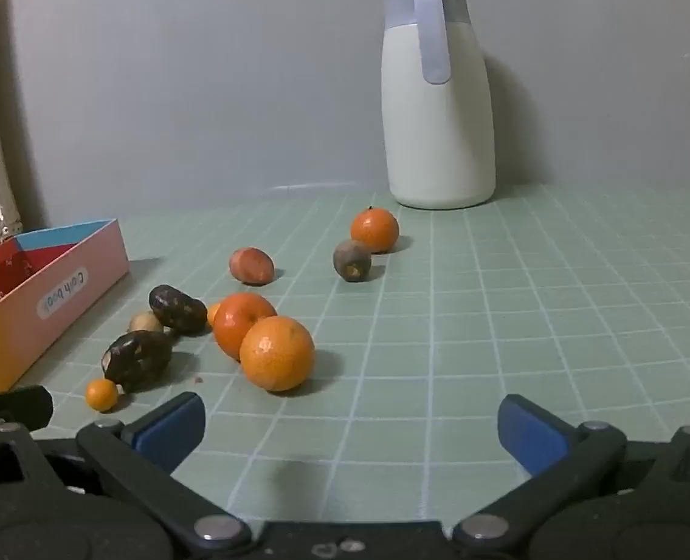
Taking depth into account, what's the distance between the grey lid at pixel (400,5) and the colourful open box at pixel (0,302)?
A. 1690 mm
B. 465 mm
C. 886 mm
B. 465 mm
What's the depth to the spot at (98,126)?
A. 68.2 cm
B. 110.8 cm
A. 68.2 cm
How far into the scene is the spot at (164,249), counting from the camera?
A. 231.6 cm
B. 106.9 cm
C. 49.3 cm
C. 49.3 cm
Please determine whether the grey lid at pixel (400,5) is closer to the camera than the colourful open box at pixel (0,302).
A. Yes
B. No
B. No
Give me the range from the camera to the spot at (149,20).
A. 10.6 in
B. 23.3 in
B. 23.3 in
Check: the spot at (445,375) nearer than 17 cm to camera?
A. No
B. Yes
A. No
